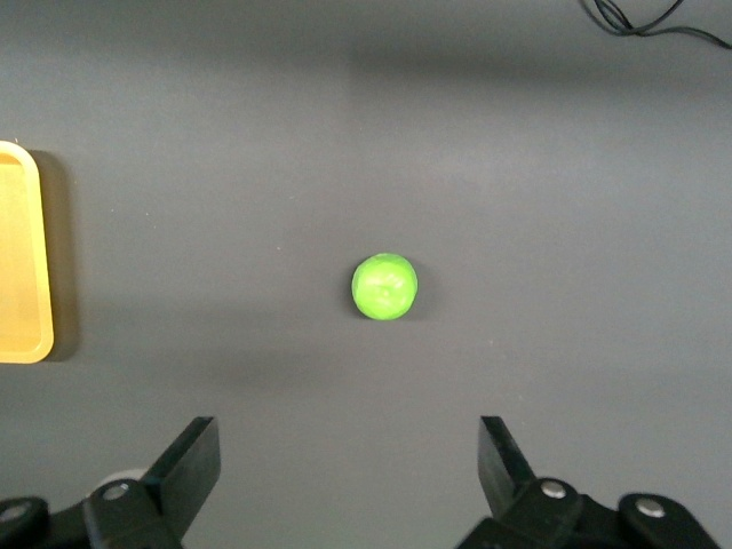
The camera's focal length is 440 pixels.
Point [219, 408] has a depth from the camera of 0.58 m.
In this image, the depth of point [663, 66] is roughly 0.51 m.
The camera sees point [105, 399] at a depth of 0.58 m.
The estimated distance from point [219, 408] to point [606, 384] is 0.51 m.
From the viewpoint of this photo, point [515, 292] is 0.55 m away.
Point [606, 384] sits 0.58 m from the camera.
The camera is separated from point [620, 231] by 0.54 m.
